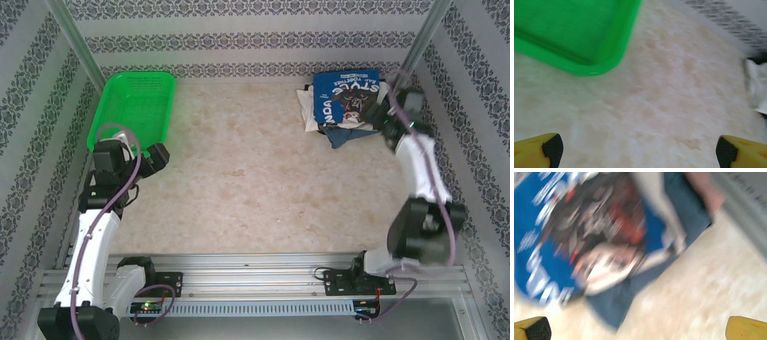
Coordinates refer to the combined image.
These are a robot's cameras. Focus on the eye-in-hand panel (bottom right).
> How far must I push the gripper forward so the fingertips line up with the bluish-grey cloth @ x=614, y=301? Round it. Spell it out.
Fourteen centimetres.
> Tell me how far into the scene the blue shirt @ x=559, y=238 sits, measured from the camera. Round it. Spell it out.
Twenty-four centimetres.
